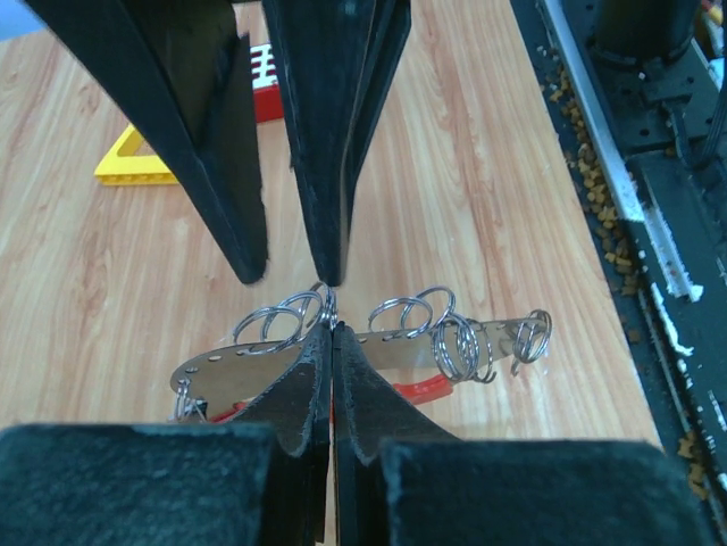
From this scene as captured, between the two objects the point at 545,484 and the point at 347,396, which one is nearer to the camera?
the point at 545,484

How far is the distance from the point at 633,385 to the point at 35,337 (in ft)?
1.352

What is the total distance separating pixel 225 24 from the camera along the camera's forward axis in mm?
122

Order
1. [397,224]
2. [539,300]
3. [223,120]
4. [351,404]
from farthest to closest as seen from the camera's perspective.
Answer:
[397,224] > [539,300] > [223,120] > [351,404]

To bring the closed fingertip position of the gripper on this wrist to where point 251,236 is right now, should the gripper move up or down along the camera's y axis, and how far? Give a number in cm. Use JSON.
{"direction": "up", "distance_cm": 2.9}

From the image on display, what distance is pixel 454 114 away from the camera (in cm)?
39.3

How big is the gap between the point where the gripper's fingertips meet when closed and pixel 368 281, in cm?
18.6

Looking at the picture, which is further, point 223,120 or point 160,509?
point 223,120

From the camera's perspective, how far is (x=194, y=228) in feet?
1.272

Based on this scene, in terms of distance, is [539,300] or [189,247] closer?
[539,300]

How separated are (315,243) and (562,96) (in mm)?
360

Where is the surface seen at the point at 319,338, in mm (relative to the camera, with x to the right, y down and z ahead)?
(-12, 17, 129)

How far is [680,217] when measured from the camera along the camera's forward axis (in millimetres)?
315

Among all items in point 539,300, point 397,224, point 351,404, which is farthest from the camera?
point 397,224

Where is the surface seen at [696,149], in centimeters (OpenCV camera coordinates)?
(22.0, -8.1, 33.4)

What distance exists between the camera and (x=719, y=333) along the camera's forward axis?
0.910 ft

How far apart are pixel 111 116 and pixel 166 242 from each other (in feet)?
0.622

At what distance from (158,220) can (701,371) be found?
1.270ft

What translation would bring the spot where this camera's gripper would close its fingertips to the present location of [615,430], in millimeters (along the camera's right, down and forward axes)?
(142, 64, 115)

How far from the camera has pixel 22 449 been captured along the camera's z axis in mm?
32

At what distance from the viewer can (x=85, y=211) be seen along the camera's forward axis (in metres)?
0.422

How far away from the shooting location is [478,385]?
0.287 metres

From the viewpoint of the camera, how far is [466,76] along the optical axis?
1.346ft

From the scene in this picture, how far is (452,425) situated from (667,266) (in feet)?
0.529

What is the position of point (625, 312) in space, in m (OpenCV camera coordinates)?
(0.162, 0.024, 0.312)

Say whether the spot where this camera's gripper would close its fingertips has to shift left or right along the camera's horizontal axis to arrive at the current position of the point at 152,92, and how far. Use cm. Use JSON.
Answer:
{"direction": "left", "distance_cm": 3.1}

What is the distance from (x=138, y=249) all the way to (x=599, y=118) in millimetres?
368
